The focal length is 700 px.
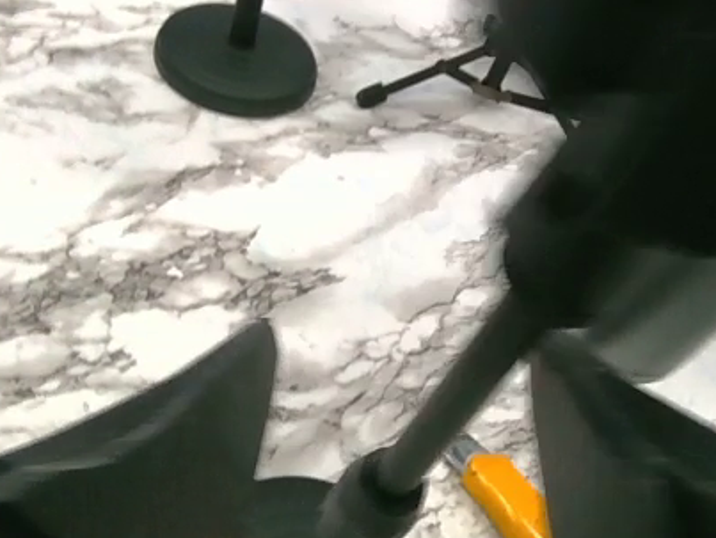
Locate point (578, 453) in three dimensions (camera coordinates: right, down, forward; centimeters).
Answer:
(3.2, 2.7, 9.9)

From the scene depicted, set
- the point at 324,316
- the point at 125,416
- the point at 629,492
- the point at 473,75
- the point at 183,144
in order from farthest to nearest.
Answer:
1. the point at 473,75
2. the point at 183,144
3. the point at 324,316
4. the point at 125,416
5. the point at 629,492

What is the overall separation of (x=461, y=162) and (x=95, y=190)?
24.5 centimetres

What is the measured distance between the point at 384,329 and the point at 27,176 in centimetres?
21.2

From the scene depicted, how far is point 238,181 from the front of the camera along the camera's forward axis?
1.432ft

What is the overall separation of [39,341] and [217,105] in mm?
194

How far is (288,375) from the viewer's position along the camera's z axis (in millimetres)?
365

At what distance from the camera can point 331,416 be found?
0.358 metres

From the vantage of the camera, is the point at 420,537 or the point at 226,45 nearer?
the point at 420,537

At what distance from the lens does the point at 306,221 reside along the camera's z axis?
1.416ft

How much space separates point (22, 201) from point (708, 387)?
425mm

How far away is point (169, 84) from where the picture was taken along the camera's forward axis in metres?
0.469

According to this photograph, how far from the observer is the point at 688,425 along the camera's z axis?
8.8 cm

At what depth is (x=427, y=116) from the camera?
0.525 m

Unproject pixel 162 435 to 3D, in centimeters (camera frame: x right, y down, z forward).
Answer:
(-2.4, 2.1, 9.1)

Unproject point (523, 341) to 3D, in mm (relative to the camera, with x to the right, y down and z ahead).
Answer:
(30, 13, 125)

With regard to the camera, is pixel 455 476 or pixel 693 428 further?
pixel 455 476

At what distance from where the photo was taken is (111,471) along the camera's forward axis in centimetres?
7.8

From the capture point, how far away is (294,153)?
1.524ft

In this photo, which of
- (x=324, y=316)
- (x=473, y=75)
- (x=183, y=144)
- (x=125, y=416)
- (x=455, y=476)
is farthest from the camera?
(x=473, y=75)

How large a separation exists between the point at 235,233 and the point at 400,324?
109 millimetres

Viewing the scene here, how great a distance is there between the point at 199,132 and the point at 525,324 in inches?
14.55

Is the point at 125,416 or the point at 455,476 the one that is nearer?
the point at 125,416
